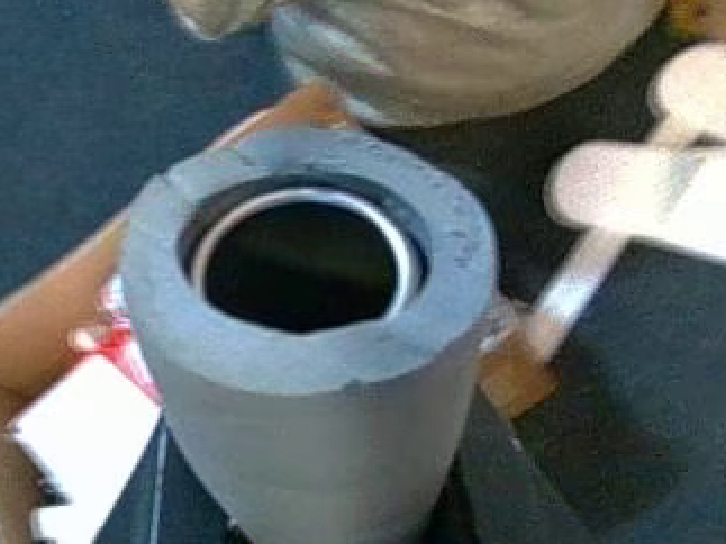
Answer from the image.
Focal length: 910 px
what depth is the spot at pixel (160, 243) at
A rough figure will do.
About 0.07 m.

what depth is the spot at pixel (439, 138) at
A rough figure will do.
About 0.99 m.

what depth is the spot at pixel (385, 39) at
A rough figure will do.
About 0.83 m.

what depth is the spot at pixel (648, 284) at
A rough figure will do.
About 0.87 m.

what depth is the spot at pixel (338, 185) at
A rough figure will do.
About 0.07 m.

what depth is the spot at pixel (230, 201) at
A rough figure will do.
About 0.07 m.

